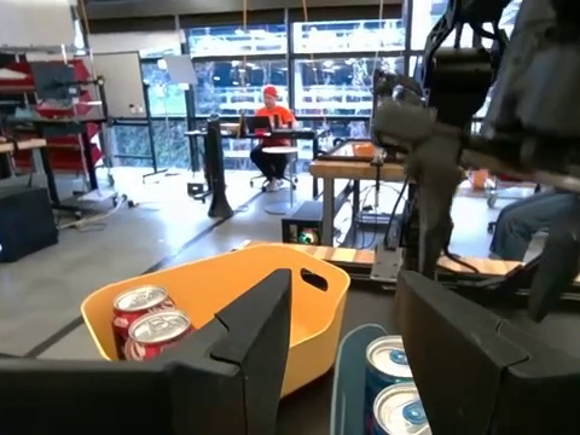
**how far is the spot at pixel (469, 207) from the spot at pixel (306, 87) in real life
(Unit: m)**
~2.25 meters

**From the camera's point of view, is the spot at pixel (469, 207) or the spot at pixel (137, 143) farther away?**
the spot at pixel (137, 143)

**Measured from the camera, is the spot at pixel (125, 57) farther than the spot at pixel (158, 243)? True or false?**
true

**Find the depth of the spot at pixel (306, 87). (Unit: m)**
~4.53 meters

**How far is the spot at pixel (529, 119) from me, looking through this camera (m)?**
~0.19 meters

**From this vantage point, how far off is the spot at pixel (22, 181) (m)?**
~3.35 meters

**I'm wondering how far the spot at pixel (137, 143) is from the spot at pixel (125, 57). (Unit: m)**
~0.98 meters

